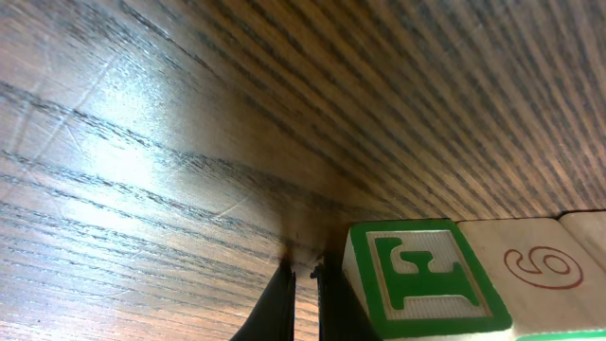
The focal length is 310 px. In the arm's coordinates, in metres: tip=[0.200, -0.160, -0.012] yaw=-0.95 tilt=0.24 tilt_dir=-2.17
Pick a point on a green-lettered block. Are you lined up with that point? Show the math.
Green-lettered block: at (426, 293)
Going straight down, the gripper lands at: (300, 275)
Gap right in the picture ~ 0.027 m
Gap up in the picture ~ 0.022 m (measured parallel to the ground, though from here the point appears below the landing spot)
Picture right, in the arm's axes = (cos(yaw), sin(yaw)) = (cos(-0.95), sin(-0.95)) = (0.582, -0.813)
Picture up, in the arm's axes = (-sin(yaw), cos(yaw)) = (0.813, 0.582)
Move = gap right * picture right + gap up * picture up = 0.027 * (0.582, -0.813) + 0.022 * (0.813, 0.582) = (0.034, -0.009) m
New position = tip + move = (0.200, -0.160) + (0.034, -0.009) = (0.234, -0.169) m
Length of the move = sqrt(0.034**2 + (-0.009)**2) = 0.035 m
Lined up (within 0.02 m)? 0.035 >= 0.02, so no
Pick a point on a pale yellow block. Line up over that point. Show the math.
Pale yellow block: at (554, 299)
Going straight down, the gripper lands at: (300, 275)
Gap right in the picture ~ 0.057 m
Gap up in the picture ~ 0.021 m (measured parallel to the ground, though from here the point appears below the landing spot)
Picture right, in the arm's axes = (cos(yaw), sin(yaw)) = (cos(-0.95), sin(-0.95)) = (0.582, -0.813)
Picture up, in the arm's axes = (-sin(yaw), cos(yaw)) = (0.813, 0.582)
Move = gap right * picture right + gap up * picture up = 0.057 * (0.582, -0.813) + 0.021 * (0.813, 0.582) = (0.050, -0.034) m
New position = tip + move = (0.200, -0.160) + (0.050, -0.034) = (0.250, -0.194) m
Length of the move = sqrt(0.050**2 + (-0.034)**2) = 0.060 m
Lined up before moving (within 0.02 m)? 0.060 >= 0.02, so no
